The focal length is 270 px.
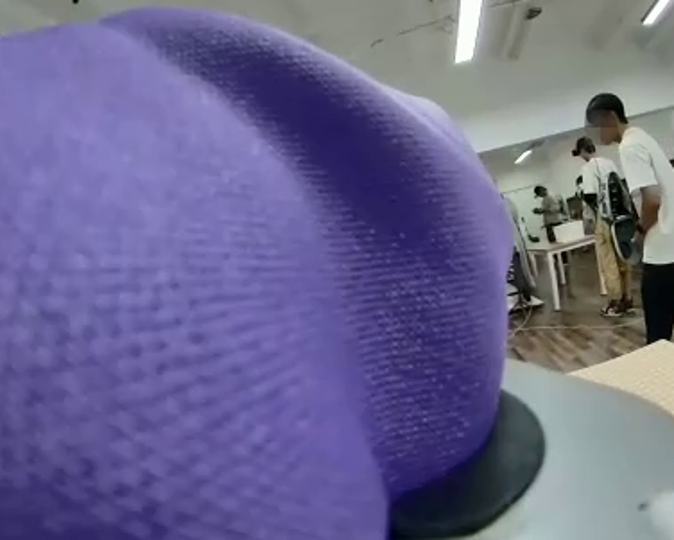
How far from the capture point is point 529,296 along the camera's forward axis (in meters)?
3.024

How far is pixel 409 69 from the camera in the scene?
3.098 metres

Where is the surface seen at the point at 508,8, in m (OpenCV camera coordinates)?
(1.996, -2.598, 1.824)

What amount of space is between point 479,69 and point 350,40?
5.976 feet

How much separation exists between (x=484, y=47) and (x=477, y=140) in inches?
48.35

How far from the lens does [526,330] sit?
8.419 ft

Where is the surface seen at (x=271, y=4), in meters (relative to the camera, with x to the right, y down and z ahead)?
(-0.577, -2.535, 1.761)

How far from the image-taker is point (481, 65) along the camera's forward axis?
279.4 centimetres

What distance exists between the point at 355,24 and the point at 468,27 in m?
1.395

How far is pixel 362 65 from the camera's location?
2976 millimetres

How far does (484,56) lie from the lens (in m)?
2.693

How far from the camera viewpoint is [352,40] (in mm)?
2500

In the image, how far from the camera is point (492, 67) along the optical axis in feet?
9.034
